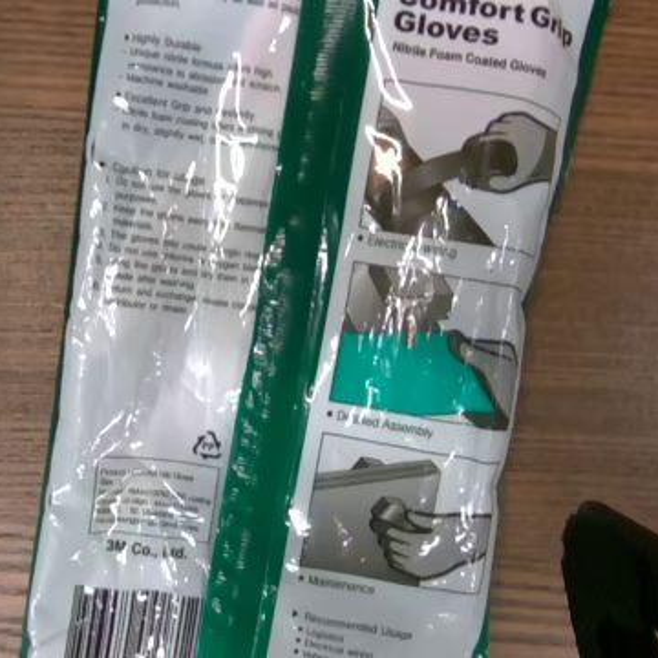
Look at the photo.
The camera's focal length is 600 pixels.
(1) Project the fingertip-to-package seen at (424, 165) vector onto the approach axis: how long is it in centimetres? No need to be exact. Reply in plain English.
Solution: To be level with the package seen at (424, 165), the gripper must still advance 9 centimetres.
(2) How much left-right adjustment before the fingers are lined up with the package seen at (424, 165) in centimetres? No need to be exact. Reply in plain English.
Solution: The lateral shift required before the jaws line up with the package seen at (424, 165) is 4 centimetres to the right.
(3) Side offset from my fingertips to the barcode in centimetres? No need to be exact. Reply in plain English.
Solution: In the left-right direction, the barcode is displaced from the claw by 4 centimetres to the left.
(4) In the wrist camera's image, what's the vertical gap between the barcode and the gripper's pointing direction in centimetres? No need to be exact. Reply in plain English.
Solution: Looking through the wrist camera, the vertical separation between the gripper's forward line and the barcode is 7 centimetres down.
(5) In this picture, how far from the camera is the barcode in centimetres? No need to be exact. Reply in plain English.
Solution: The camera is separated from the barcode by 17 centimetres.
